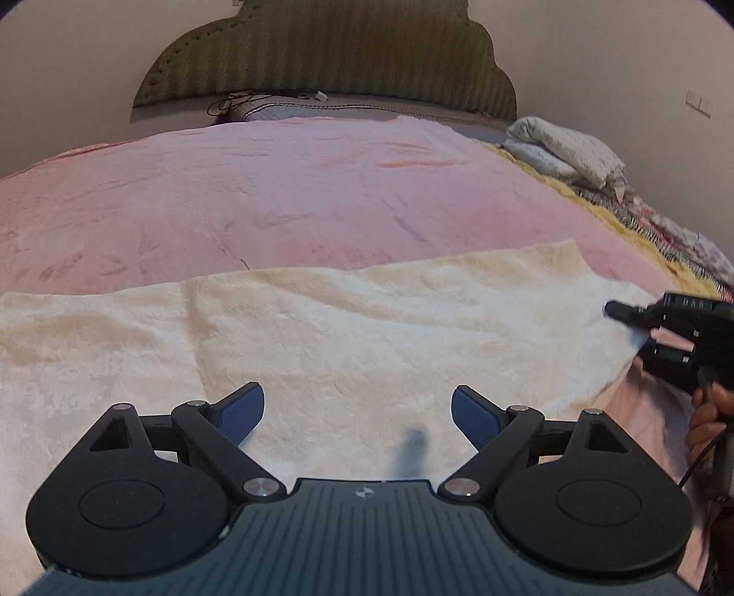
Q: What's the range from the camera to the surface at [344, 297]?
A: 22.4cm.
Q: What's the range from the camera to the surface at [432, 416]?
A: 17.1cm.
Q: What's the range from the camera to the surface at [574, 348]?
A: 23.4cm.
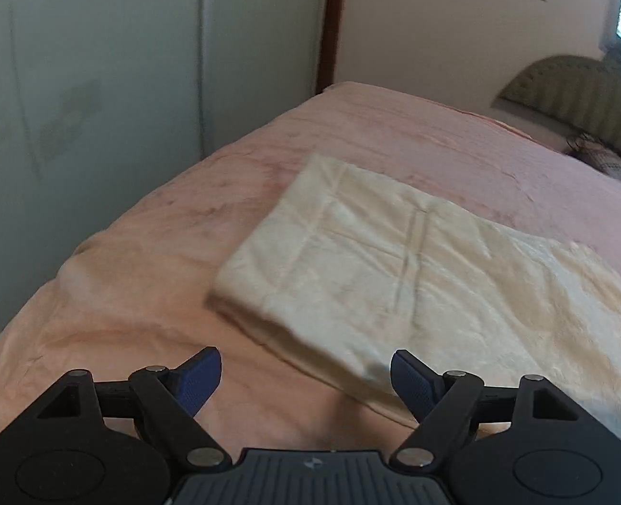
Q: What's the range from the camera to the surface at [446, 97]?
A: 136.8cm.
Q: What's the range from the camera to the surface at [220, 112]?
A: 92.5cm.
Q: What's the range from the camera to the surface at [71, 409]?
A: 7.4cm.
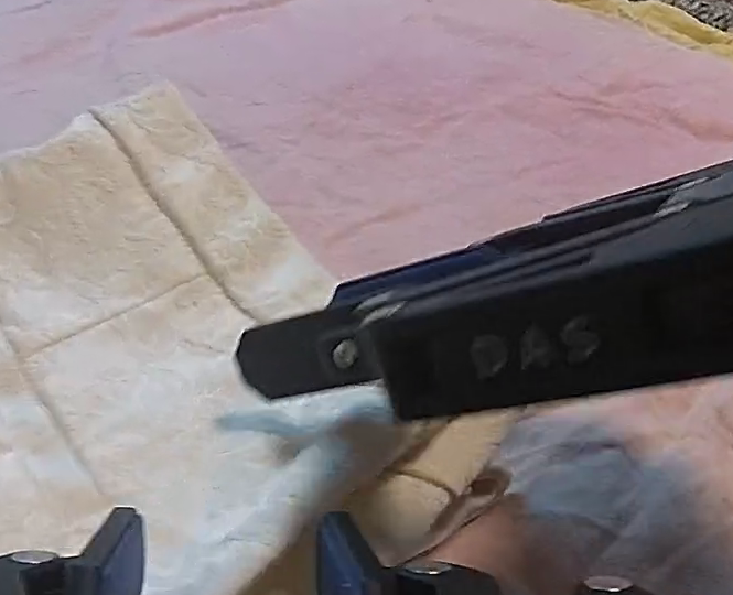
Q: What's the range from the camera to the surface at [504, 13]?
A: 63.4cm.
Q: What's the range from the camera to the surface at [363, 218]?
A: 32.8cm.
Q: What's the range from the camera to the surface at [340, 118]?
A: 42.3cm.
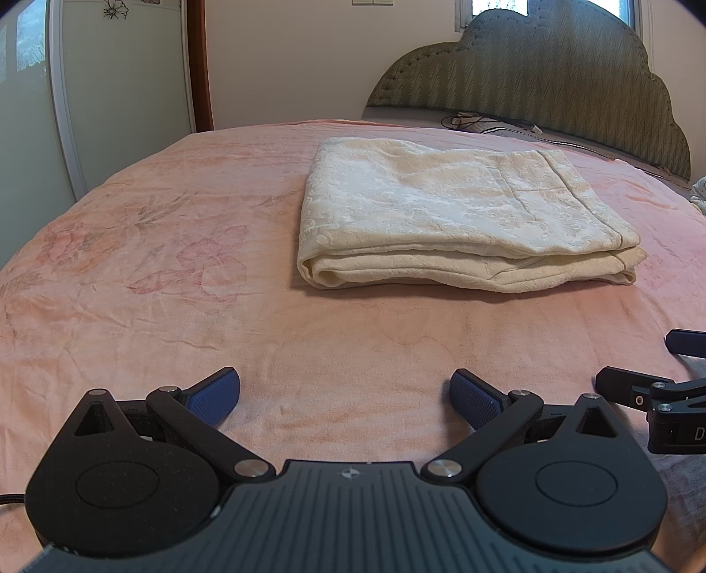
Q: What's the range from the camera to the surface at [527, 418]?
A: 7.6cm.
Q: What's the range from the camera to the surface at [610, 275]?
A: 19.9cm.
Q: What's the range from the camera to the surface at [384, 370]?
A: 14.8cm.
